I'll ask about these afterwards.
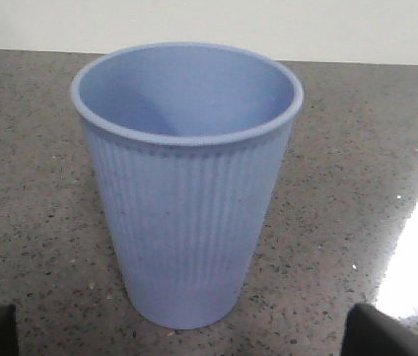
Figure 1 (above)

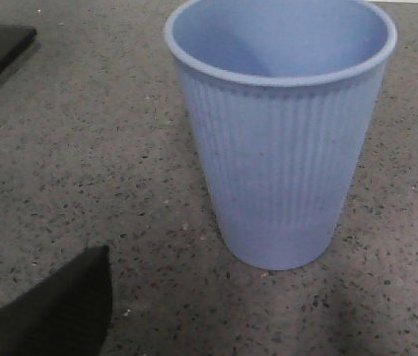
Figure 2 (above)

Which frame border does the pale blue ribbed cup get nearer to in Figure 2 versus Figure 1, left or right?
right
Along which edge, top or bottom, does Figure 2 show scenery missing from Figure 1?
bottom
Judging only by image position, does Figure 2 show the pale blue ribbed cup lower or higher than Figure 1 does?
higher
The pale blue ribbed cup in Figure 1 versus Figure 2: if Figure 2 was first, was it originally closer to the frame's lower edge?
no
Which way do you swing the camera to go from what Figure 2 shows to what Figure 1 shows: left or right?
right
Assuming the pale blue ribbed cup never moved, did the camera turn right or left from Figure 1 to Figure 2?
left
